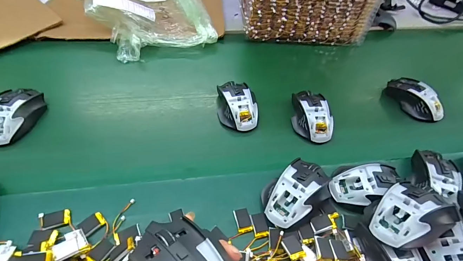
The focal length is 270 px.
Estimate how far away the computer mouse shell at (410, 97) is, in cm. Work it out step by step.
Edge pixels: (388, 81), (442, 118)
Real span ~ 13.4 cm
Span in pixels = sqrt((442 - 388)**2 + (118 - 81)**2) = 65 px
Distance from the camera = focal length * real span / span in pixels = 270 * 13.4 / 65 = 55.7 cm
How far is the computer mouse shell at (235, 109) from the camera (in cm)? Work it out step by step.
Edge pixels: (239, 83), (239, 131)
Real span ~ 9.0 cm
Span in pixels = 131 - 83 = 48 px
Distance from the camera = focal length * real span / span in pixels = 270 * 9.0 / 48 = 50.6 cm
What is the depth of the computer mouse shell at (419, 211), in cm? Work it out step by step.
Edge pixels: (370, 218), (459, 218)
Real span ~ 11.3 cm
Span in pixels = 459 - 370 = 89 px
Distance from the camera = focal length * real span / span in pixels = 270 * 11.3 / 89 = 34.3 cm
